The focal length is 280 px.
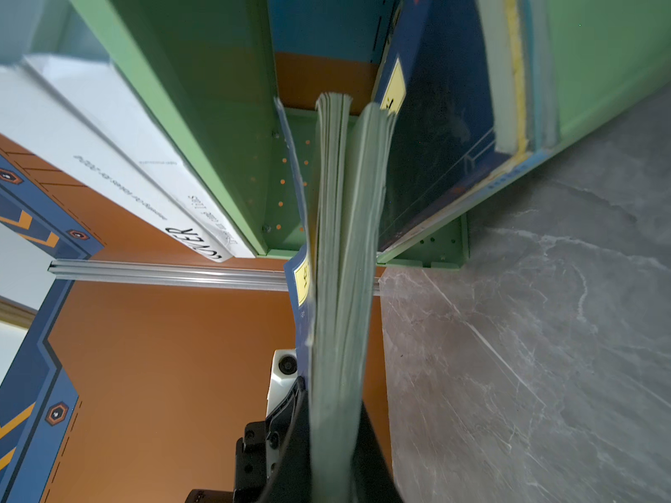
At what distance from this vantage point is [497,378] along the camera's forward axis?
12.39 inches

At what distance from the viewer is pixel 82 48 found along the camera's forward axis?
81 mm

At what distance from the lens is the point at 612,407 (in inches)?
7.89

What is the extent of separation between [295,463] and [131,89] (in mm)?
114

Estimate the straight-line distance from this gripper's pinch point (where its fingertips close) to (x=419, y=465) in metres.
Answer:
0.524

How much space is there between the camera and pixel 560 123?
101 millimetres

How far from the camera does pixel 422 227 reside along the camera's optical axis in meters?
0.205

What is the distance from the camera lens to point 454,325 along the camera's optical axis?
1.342 feet

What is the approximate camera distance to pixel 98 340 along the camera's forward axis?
0.745 meters

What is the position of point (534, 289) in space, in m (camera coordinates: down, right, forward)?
(0.033, 0.188, 0.272)

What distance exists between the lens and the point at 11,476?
610mm

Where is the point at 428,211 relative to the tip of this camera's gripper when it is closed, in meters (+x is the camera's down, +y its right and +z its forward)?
(-0.072, 0.061, 0.081)

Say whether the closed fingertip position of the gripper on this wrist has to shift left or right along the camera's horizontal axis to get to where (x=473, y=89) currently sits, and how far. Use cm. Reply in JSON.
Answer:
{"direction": "right", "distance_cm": 6.3}

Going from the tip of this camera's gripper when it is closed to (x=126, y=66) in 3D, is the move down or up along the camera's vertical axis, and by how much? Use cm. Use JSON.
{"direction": "up", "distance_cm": 10.0}

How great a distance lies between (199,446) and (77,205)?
579 mm

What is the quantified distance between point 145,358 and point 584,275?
0.901 meters

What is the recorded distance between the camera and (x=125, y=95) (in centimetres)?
9.2

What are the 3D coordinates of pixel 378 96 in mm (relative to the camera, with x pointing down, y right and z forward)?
(-137, 41, 262)

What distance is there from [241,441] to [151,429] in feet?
1.986

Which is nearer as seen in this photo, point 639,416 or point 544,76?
point 544,76

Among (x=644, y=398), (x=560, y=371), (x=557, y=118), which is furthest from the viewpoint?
(x=560, y=371)

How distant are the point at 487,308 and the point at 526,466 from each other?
5.58 inches

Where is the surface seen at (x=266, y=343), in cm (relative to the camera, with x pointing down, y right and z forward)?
(24.2, -19.4, 79.6)

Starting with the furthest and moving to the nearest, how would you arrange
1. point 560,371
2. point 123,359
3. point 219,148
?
1. point 123,359
2. point 560,371
3. point 219,148

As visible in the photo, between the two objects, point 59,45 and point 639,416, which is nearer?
point 59,45

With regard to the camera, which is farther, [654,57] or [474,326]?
[474,326]

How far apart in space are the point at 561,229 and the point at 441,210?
15.1 centimetres
